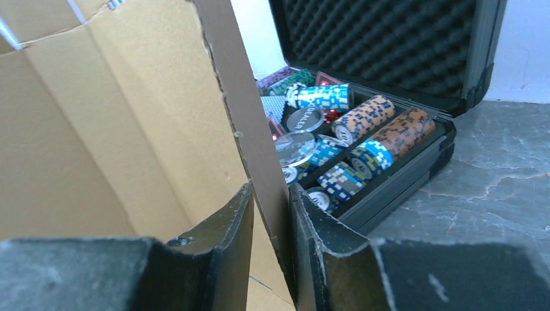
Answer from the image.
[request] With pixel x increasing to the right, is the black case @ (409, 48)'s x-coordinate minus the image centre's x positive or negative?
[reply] positive
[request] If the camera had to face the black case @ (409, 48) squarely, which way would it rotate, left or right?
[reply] right
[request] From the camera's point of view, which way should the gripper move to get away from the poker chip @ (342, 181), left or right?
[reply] left
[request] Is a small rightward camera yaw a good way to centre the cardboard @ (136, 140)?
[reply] no
